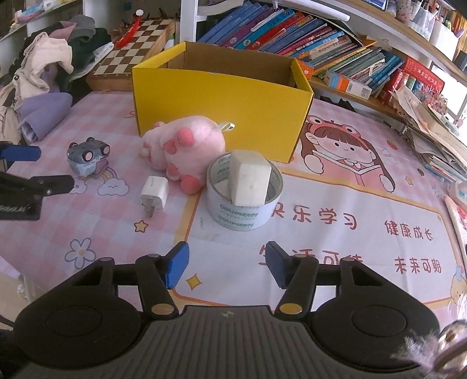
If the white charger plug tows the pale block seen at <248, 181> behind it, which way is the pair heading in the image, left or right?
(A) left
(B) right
(A) left
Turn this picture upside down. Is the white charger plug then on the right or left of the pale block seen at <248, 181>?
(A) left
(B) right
(B) right
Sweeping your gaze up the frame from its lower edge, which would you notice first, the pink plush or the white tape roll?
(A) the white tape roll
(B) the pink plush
(A) the white tape roll
